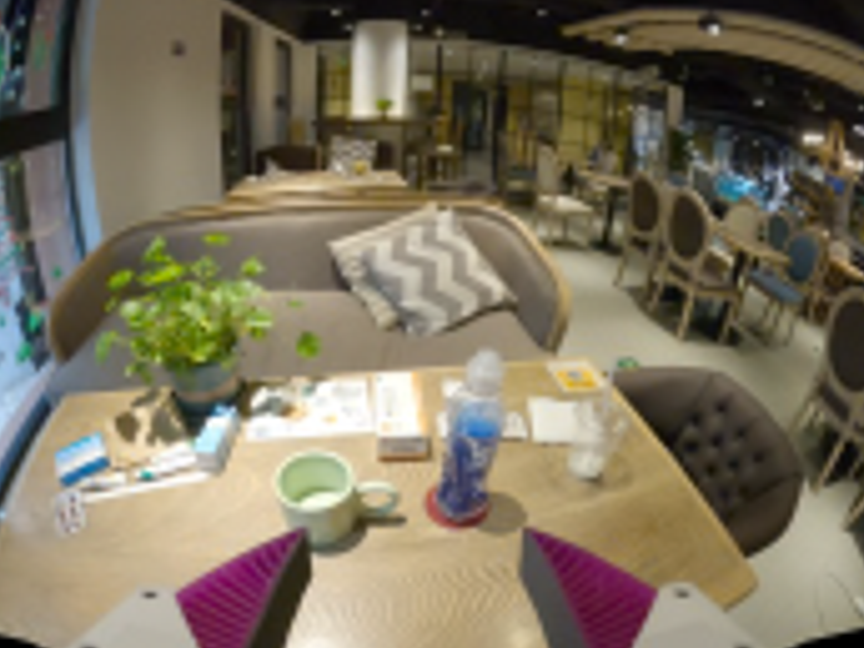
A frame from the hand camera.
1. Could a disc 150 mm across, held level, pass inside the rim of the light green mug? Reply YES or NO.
NO
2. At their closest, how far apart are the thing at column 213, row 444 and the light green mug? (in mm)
about 131 mm
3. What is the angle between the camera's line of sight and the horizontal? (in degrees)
about 28°
